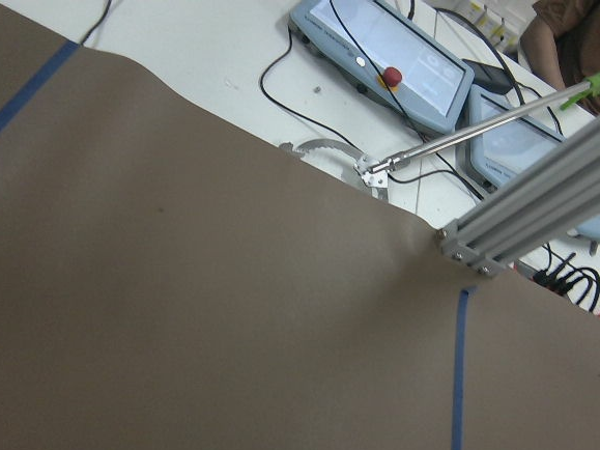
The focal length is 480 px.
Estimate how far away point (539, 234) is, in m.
0.415
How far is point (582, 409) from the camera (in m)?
0.470
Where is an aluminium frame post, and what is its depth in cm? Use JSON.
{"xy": [545, 198], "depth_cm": 39.1}
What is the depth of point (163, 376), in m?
0.295
